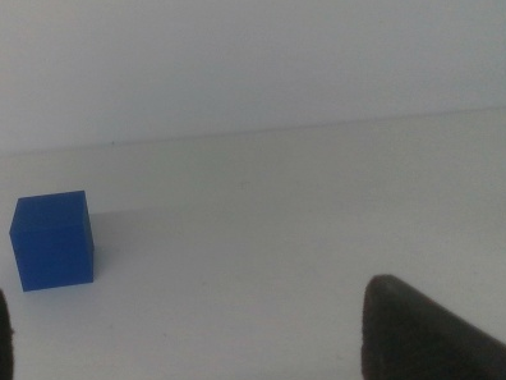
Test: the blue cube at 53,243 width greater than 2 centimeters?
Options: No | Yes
Yes

